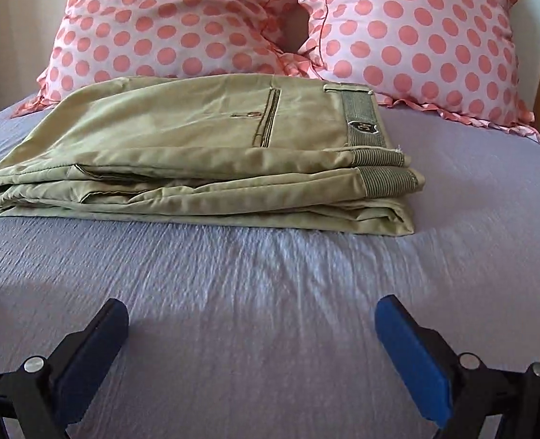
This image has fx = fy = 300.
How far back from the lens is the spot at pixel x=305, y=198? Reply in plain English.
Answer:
It's 14.8 centimeters away.
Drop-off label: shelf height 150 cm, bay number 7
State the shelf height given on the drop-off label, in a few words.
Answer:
150 cm
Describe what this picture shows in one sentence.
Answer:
A folded olive-green garment lies on a greyish-purple sheet in front of two pink polka-dot pillows, with two gripper fingers at the bottom edges.
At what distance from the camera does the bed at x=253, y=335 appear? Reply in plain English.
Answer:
Approximately 11.2 centimeters.
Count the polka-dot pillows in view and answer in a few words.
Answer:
Two pillows
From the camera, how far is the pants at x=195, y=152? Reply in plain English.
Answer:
The camera is 15.2 centimeters from the pants at x=195, y=152.
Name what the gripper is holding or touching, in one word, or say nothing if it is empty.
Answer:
Nothing
